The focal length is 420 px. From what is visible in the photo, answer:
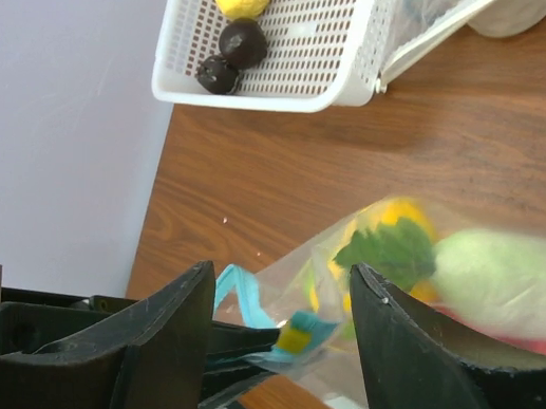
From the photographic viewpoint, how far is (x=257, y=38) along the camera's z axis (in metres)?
0.56

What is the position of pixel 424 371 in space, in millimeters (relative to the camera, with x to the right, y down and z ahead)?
(26, 28, 69)

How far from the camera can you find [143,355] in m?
0.07

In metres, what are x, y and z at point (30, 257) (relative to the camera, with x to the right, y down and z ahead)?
(-0.401, 0.087, 0.689)

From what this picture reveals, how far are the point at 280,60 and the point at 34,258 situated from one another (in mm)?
511

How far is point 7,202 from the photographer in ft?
2.12

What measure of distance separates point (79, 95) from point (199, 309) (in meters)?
0.66

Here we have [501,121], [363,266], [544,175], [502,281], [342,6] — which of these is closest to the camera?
[363,266]

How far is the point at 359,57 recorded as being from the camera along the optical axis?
378 millimetres

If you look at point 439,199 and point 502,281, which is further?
point 439,199

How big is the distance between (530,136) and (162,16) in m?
0.62

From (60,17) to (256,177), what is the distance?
1.255ft

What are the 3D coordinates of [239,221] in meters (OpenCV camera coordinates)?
(-0.048, 0.024, 0.591)

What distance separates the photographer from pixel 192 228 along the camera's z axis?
0.67 meters

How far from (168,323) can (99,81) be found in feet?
2.27

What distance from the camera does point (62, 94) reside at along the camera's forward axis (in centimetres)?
66.0

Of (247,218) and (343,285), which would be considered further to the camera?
(247,218)

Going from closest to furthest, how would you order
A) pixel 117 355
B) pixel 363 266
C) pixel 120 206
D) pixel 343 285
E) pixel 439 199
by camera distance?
pixel 117 355 < pixel 363 266 < pixel 343 285 < pixel 439 199 < pixel 120 206

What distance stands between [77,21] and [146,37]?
111 mm

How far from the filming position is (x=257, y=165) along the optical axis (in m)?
0.58

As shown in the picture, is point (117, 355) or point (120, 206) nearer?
point (117, 355)

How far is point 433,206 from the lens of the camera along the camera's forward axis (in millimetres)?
398

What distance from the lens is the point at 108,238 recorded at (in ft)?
2.52
